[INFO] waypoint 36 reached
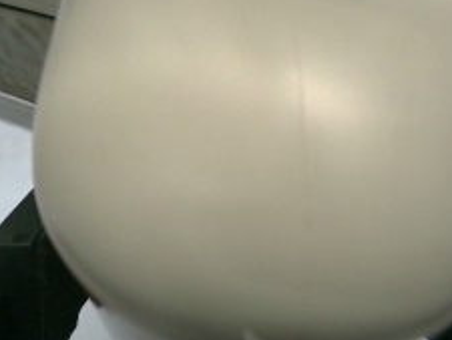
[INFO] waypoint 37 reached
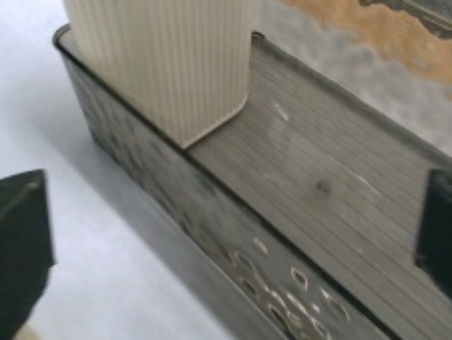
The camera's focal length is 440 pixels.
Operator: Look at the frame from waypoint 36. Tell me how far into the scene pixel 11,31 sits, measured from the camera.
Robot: Roughly 23.4 centimetres from the viewpoint.
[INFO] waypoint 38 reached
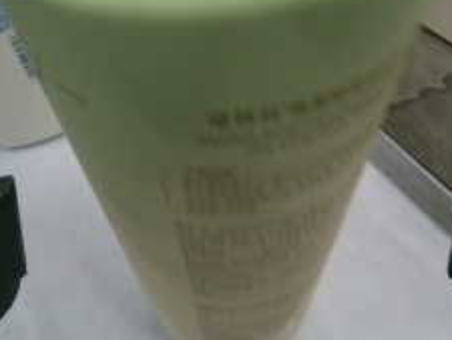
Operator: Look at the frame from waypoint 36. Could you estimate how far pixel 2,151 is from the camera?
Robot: I'd estimate 26.1 centimetres.
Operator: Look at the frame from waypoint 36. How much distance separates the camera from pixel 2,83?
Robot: 28.1 centimetres from the camera.
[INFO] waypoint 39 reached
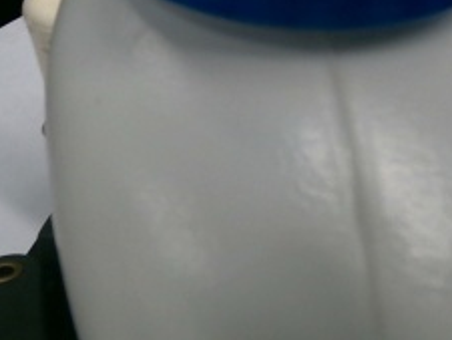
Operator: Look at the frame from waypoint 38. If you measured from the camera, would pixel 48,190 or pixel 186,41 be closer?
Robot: That's pixel 186,41.
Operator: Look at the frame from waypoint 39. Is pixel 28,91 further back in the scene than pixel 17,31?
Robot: nope
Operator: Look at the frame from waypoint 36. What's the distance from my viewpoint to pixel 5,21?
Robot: 23.0 centimetres from the camera.
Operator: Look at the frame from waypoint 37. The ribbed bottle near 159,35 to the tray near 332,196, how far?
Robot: ~13.0 centimetres
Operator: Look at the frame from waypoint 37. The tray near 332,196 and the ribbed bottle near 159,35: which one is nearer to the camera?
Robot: The ribbed bottle is closer.
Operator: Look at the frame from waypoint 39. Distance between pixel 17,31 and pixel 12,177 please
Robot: My estimate is 24.2 centimetres.
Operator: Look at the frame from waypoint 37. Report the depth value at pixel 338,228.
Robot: It's roughly 23.9 centimetres from the lens.
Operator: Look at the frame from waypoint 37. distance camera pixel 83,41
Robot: Somewhere near 19.1 centimetres.
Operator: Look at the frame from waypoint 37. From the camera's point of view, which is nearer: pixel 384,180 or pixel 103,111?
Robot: Pixel 103,111 is closer.
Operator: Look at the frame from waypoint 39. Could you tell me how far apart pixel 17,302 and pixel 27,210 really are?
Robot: It comes to 31.7 centimetres.
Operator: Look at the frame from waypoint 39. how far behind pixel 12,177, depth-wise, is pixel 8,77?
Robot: My estimate is 8.9 centimetres.
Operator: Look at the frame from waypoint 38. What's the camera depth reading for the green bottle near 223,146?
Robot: That's 7.1 centimetres.
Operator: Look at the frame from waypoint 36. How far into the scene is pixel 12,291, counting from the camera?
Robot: Roughly 6.7 centimetres from the viewpoint.
